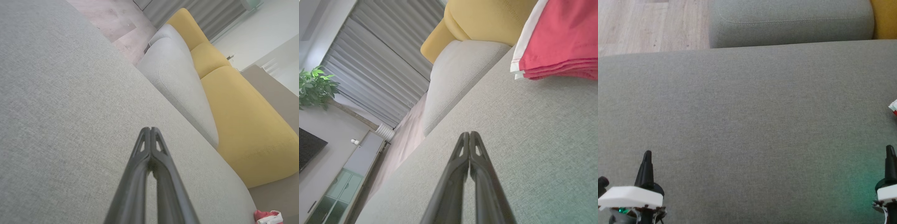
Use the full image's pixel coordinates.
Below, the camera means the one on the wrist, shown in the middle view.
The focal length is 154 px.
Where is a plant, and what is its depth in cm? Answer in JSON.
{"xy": [311, 87], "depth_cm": 271.3}
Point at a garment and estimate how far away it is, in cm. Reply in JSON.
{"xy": [592, 40], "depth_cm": 13.8}
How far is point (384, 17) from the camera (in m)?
3.038
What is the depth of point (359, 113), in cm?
352.7
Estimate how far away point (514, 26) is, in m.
0.531
